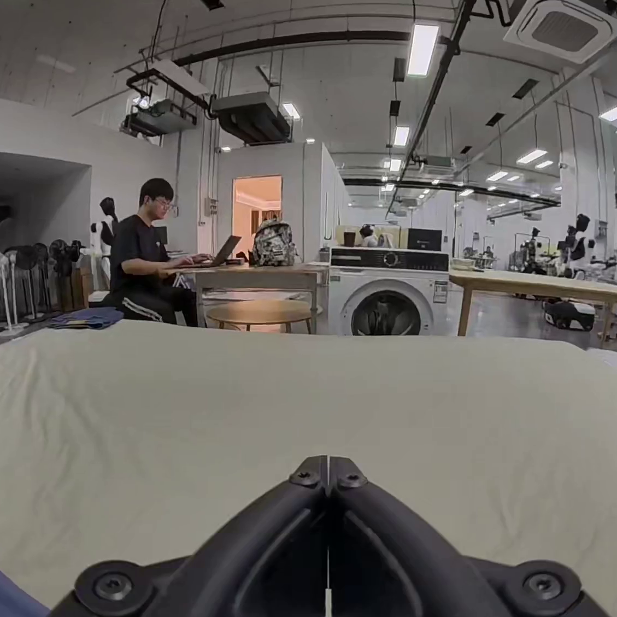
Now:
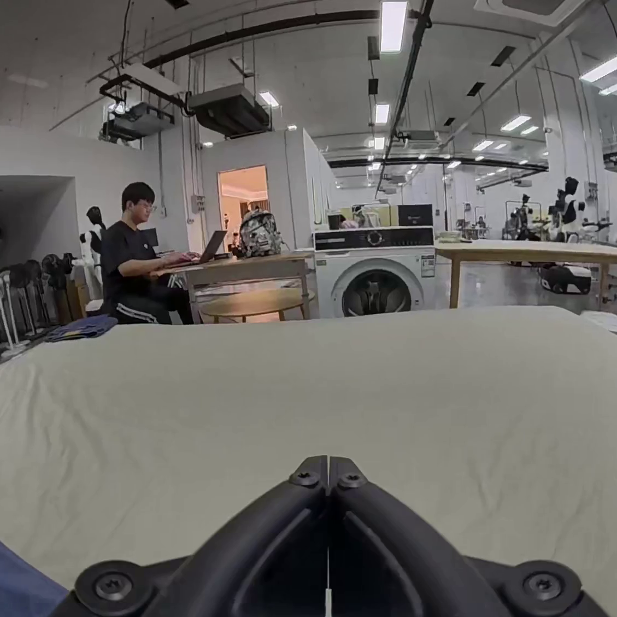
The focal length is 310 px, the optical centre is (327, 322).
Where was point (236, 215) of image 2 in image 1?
[246, 223]
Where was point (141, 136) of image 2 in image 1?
[162, 133]
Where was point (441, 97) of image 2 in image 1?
[460, 125]
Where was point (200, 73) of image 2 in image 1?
[227, 77]
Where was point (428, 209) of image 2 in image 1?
[437, 234]
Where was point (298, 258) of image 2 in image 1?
[311, 272]
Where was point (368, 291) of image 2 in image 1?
[376, 311]
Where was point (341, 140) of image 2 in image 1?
[358, 158]
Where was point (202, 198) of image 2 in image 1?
[215, 201]
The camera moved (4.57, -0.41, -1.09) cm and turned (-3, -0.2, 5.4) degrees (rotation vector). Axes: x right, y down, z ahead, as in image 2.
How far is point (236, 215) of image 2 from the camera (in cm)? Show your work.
Same point in image 1: (246, 223)
Lens distortion: too large to triangulate
Depth by eye ≈ 687.5 cm
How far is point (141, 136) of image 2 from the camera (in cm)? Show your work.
Same point in image 1: (162, 133)
Lens distortion: too large to triangulate
Depth by eye ≈ 494.5 cm
